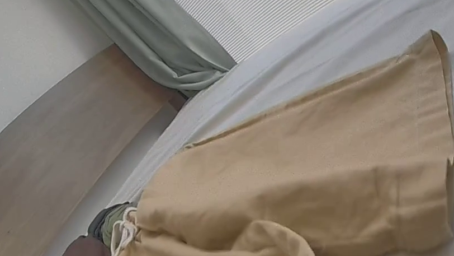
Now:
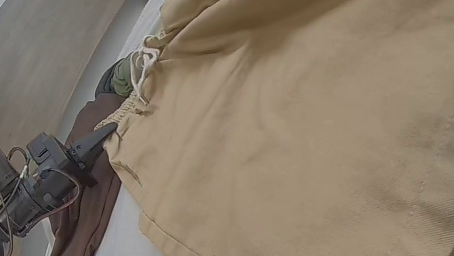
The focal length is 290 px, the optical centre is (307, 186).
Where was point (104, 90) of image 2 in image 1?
[94, 234]
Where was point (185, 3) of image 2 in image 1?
[152, 215]
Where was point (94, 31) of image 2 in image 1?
[106, 154]
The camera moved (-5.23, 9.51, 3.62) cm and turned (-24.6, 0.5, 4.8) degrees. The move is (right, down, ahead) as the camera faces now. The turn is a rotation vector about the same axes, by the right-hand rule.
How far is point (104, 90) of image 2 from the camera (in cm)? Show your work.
Same point in image 1: (94, 234)
Lens distortion: too large to triangulate
Estimated depth ≈ 47.4 cm
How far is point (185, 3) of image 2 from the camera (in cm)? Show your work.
Same point in image 1: (152, 215)
Lens distortion: too large to triangulate
Estimated depth ≈ 23.2 cm
